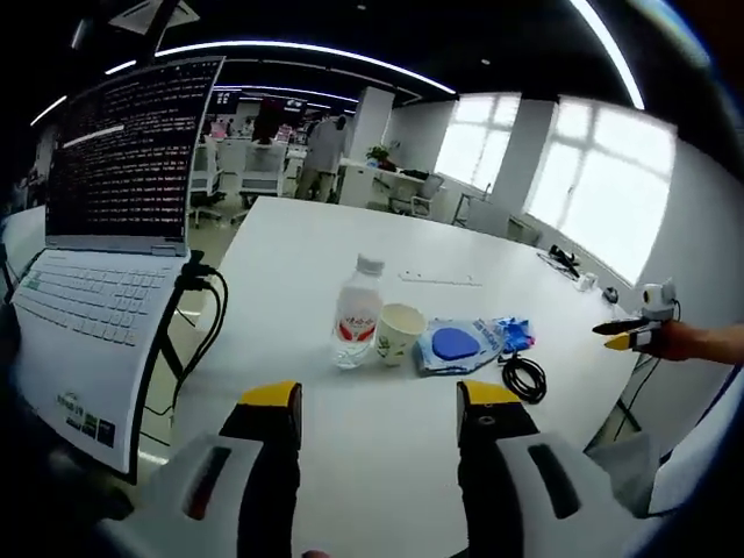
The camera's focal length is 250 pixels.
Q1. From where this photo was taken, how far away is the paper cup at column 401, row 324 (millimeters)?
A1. About 353 millimeters

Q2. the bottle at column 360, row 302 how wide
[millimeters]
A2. About 52 millimeters

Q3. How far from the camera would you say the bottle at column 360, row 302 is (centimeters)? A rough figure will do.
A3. About 29 centimeters

